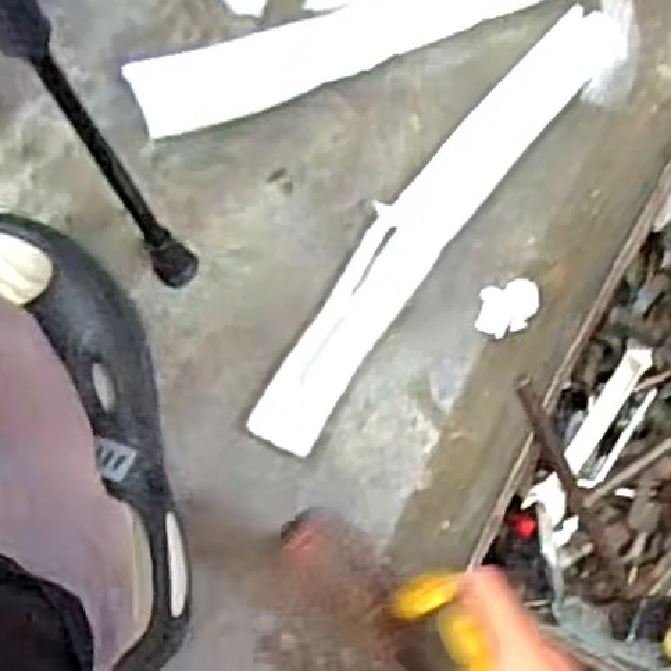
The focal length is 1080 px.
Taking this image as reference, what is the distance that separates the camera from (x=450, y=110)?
27.61 inches

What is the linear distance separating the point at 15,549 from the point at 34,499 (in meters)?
0.027

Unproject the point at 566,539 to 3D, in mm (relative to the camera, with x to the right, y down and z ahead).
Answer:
(141, 124, 639)

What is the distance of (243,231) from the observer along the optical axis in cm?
68.4

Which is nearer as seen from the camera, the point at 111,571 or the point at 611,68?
the point at 111,571

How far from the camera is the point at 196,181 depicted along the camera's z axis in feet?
2.257

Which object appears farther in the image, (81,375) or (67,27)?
(67,27)

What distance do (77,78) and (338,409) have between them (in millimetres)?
253

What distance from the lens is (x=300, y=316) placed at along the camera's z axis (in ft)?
2.268

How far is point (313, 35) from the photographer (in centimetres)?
70.0

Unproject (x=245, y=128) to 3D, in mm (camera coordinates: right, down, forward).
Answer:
(-54, -127, 700)

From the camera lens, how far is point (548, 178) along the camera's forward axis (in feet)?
2.276

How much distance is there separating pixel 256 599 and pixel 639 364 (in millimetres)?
279

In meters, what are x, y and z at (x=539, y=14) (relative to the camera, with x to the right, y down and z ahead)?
(0.134, -0.207, 0.714)

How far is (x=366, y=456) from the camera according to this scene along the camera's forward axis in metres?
0.671

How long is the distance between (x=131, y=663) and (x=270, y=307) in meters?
0.230

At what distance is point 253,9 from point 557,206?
22.7cm

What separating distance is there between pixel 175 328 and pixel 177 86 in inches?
5.67

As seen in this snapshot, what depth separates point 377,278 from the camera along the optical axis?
2.197 feet

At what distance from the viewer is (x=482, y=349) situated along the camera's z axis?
2.275ft

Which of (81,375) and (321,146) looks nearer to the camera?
(81,375)
